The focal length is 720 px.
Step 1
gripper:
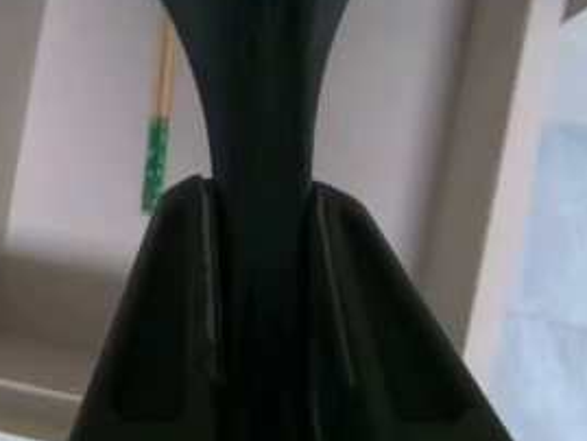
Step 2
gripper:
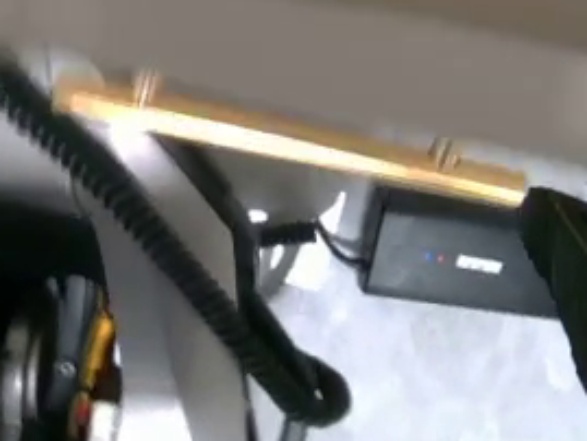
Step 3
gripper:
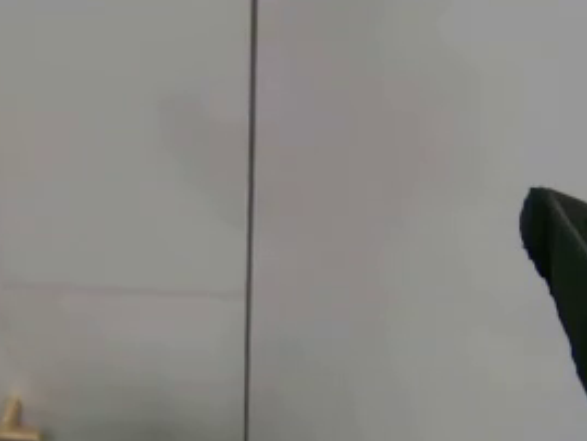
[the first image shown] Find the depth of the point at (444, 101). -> 579 millimeters
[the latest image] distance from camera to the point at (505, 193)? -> 344 millimeters
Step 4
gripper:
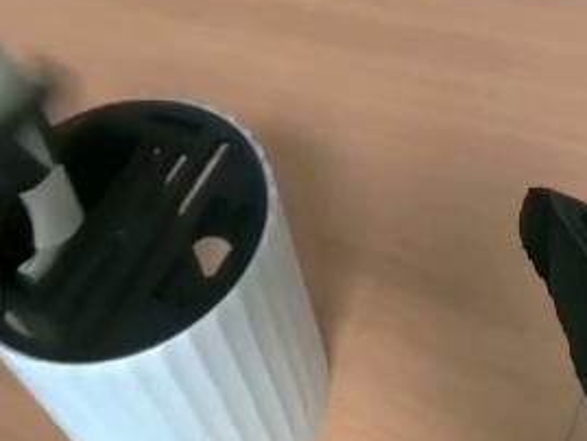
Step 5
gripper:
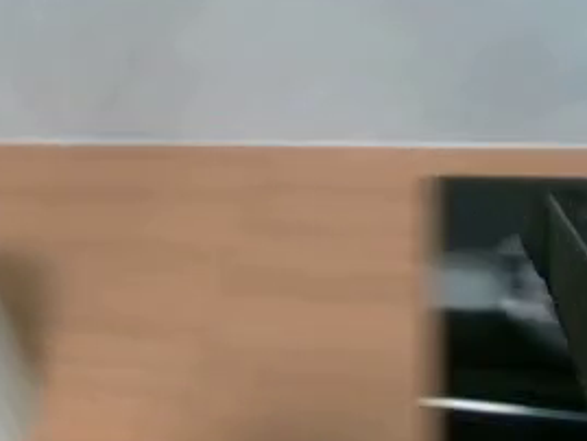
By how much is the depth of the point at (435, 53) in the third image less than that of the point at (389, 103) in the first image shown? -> 292 millimeters
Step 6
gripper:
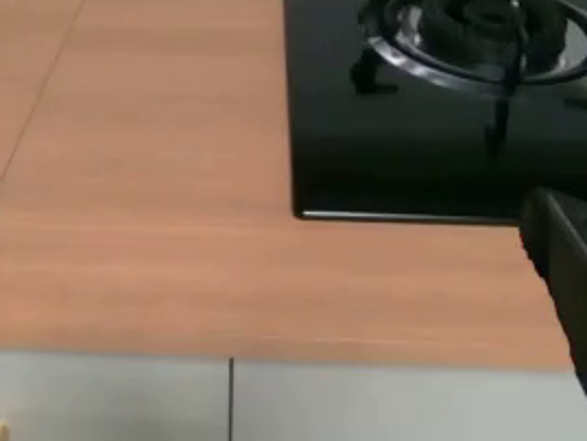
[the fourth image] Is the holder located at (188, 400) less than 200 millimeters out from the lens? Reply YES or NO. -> NO
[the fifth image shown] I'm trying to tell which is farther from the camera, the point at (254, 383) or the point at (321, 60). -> the point at (321, 60)
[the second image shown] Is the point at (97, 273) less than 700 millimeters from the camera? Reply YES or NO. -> YES
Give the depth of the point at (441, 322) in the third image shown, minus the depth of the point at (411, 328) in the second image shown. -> -381 millimeters
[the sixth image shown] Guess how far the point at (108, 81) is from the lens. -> 553 millimeters
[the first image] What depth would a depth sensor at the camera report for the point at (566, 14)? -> 512 millimeters
